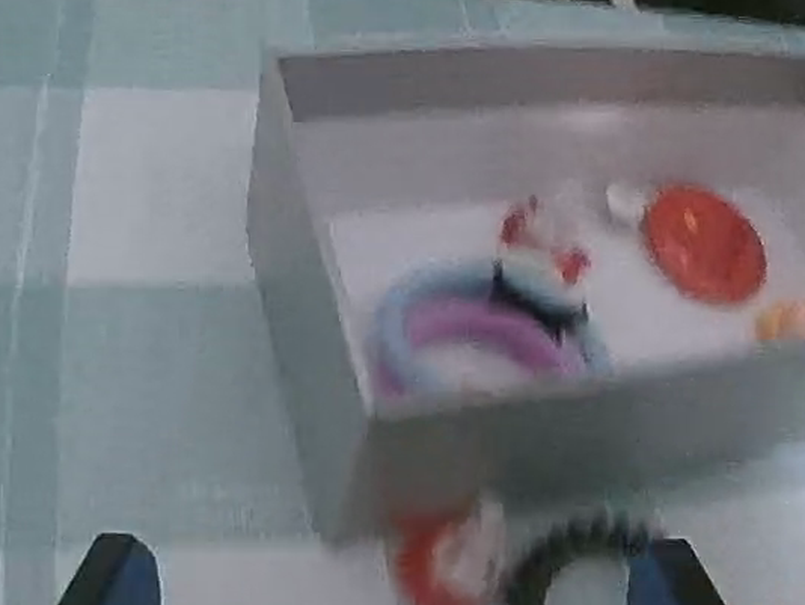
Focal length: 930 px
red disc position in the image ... (703, 242)
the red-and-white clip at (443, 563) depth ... 0.198 meters
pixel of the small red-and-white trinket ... (547, 237)
